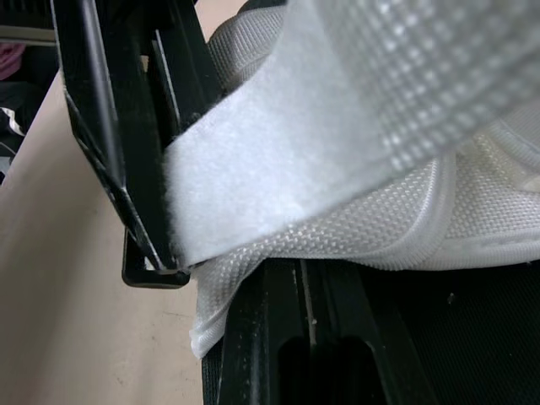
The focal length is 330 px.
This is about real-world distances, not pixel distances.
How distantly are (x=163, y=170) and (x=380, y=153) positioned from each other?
0.132 feet

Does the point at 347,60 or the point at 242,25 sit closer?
the point at 347,60

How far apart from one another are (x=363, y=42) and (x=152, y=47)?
0.146ft

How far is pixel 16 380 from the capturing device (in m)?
0.117

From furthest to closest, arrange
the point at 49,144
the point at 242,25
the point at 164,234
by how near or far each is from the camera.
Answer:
the point at 49,144 > the point at 242,25 > the point at 164,234

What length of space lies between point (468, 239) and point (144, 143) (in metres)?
0.070

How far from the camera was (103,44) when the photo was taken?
0.208 ft

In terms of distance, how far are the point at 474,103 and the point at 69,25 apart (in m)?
0.079

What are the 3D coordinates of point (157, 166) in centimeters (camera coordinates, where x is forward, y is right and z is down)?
(6.0, -2.0, -0.7)

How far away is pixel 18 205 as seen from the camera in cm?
18.6

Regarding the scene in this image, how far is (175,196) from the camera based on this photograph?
0.060 meters

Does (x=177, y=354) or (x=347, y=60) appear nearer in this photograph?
(x=347, y=60)

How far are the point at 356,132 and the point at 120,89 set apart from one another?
0.045m

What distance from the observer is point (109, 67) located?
0.207 ft

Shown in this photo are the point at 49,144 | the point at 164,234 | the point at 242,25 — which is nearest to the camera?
the point at 164,234

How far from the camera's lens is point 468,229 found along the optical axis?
0.239 feet

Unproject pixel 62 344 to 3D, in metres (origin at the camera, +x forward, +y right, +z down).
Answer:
(0.121, -0.076, 0.052)

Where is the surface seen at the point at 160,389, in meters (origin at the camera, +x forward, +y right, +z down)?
(0.101, -0.033, 0.057)

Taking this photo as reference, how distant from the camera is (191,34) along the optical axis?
7.6 centimetres

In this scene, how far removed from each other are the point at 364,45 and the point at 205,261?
5.0cm

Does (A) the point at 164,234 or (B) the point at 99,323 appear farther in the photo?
(B) the point at 99,323

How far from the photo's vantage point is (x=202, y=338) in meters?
0.072

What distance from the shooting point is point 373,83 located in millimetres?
61
